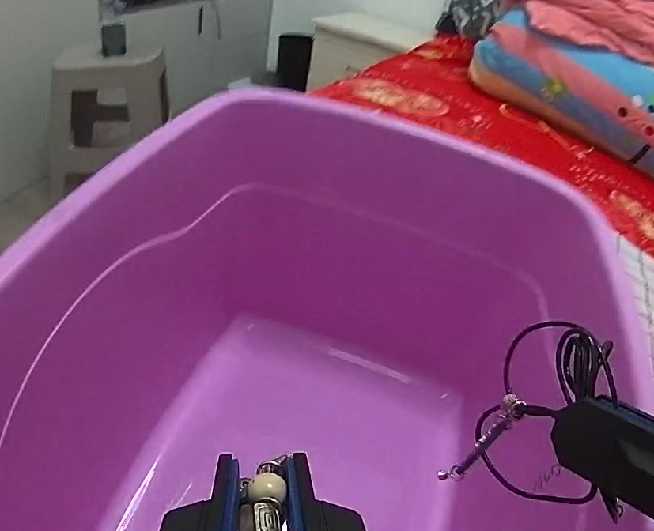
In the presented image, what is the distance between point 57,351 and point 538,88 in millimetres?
1119

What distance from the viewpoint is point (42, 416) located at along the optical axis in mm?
173

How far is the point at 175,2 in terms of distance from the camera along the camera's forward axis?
64.31 inches

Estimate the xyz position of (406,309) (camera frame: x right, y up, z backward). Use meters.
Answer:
(0.057, -0.030, -0.345)

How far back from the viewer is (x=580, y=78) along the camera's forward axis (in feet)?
3.084

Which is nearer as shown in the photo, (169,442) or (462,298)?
(169,442)

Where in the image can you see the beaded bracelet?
[262, 529]

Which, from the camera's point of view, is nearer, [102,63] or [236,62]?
[102,63]

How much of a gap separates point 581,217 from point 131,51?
121.6cm

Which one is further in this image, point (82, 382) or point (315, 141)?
point (315, 141)

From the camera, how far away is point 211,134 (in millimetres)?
270

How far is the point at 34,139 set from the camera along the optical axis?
1.289 meters

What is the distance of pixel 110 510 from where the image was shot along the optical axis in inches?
9.42

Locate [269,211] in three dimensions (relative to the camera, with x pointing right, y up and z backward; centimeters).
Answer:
(-3.9, 3.7, -32.9)

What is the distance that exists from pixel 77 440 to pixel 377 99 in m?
0.828

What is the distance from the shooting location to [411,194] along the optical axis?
0.303 metres

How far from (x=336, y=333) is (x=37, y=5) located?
1.355 metres

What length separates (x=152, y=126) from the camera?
1191 mm
